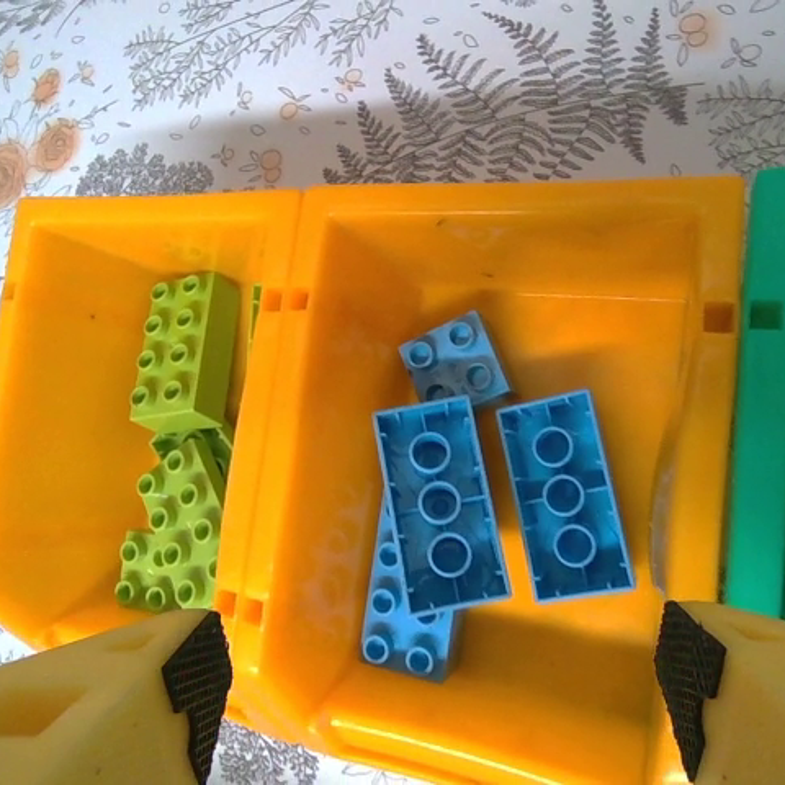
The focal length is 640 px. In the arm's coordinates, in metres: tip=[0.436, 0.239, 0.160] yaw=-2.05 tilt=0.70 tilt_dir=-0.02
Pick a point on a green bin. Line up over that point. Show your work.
Green bin: pixel (766, 409)
Spot straight below the gripper: (569, 566)
Gap right in the image: about 0.054 m
Gap up in the image: about 0.038 m
Image right, in the arm's axes = (cos(yaw), sin(yaw)) = (cos(-2.05), sin(-2.05)) = (-0.461, -0.887)
Image up, in the arm's axes = (-sin(yaw), cos(yaw)) = (0.887, -0.461)
Move = gap right * image right + gap up * image up = 0.054 * (-0.461, -0.887) + 0.038 * (0.887, -0.461) = (0.009, -0.065) m
Target = tip + move = (0.436, 0.239) + (0.009, -0.065) = (0.445, 0.174) m
Length of the move = sqrt(0.009^2 + (-0.065)^2) = 0.066 m
Lined up before moving (within 0.02 m)? 0.066 >= 0.02, so no
